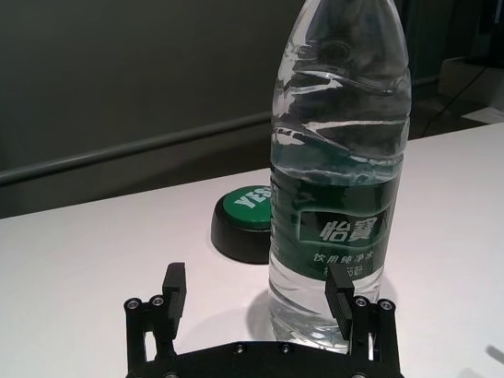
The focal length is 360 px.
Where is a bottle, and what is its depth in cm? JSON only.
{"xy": [342, 97], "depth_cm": 14.8}
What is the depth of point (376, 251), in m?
0.180
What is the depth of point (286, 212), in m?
0.178
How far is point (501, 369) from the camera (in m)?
0.209
